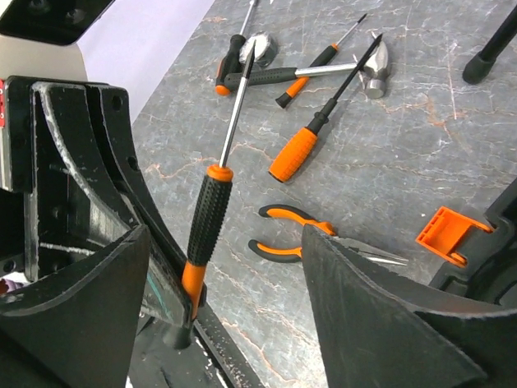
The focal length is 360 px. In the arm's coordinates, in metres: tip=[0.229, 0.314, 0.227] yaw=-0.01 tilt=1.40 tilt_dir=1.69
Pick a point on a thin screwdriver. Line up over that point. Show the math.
Thin screwdriver: pixel (216, 186)
Spot straight below the gripper: (225, 232)
Offset right in the image ~ 0.006 m (measured parallel to the ground, though from here the point appears left of the landing spot)
Offset up in the image ~ 0.015 m
Image right, in the arm's axes = (cos(yaw), sin(yaw)) = (cos(-0.01), sin(-0.01)) = (1.000, -0.010)
Image up, in the arm's axes = (-sin(yaw), cos(yaw)) = (0.010, 1.000)
Move = offset right * image right + offset up * image up = 0.006 * (1.000, -0.010) + 0.015 * (0.010, 1.000) = (0.006, 0.015) m
Target = tip + move = (0.229, 0.314) + (0.006, 0.015) = (0.235, 0.329) m
Distance to move = sqrt(0.006**2 + 0.015**2) = 0.016 m
Lined up before the move (within 0.02 m)? 0.016 < 0.02, so yes
